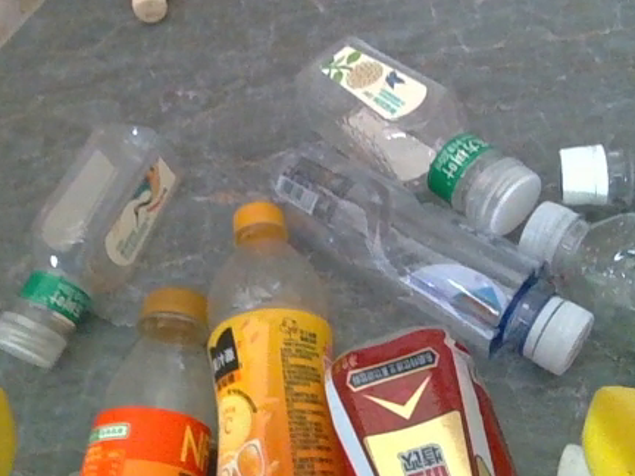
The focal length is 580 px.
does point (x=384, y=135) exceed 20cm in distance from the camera Yes.
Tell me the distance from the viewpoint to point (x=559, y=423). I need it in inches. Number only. 10.8
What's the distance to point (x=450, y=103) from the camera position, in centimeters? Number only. 32.7
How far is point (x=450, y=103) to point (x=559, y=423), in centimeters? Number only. 17.4
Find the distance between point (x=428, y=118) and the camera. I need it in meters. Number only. 0.319
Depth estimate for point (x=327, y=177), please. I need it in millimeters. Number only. 314
